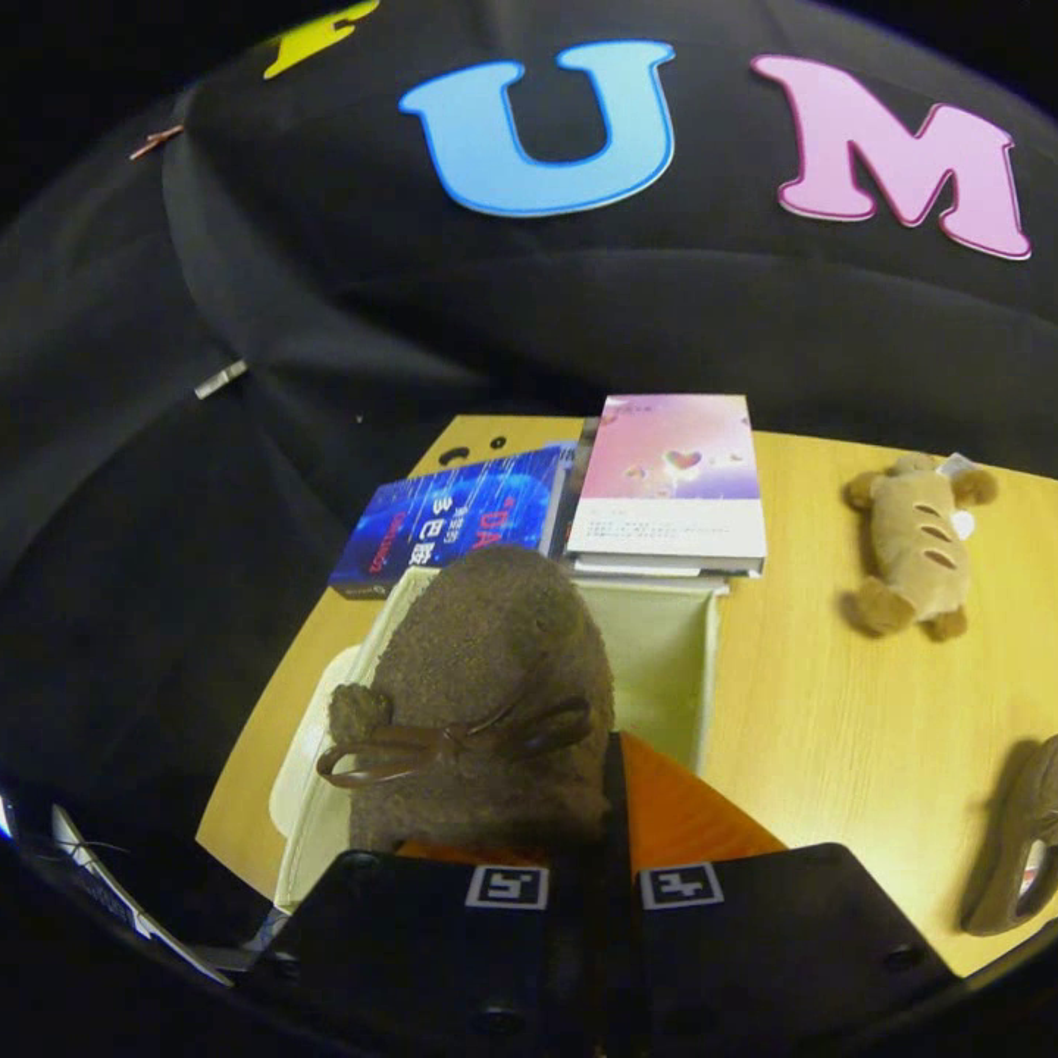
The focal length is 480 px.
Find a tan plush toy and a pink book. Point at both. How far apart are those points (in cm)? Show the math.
Tan plush toy: at (916, 544), depth ≈ 37.1 cm
Pink book: at (672, 478), depth ≈ 42.0 cm
Gap across the image ≈ 23.4 cm
Depth gap = 42.0 - 37.1 = 4.9 cm
Straight-line distance = √(gap across the image² + depth gap²) = √(23.4² + 4.9²) = 23.9 cm
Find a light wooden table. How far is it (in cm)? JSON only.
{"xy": [850, 735], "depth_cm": 33.0}
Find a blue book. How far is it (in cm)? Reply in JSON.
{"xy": [451, 517], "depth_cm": 49.4}
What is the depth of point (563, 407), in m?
0.74
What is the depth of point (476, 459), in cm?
68.0
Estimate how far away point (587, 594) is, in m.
0.28
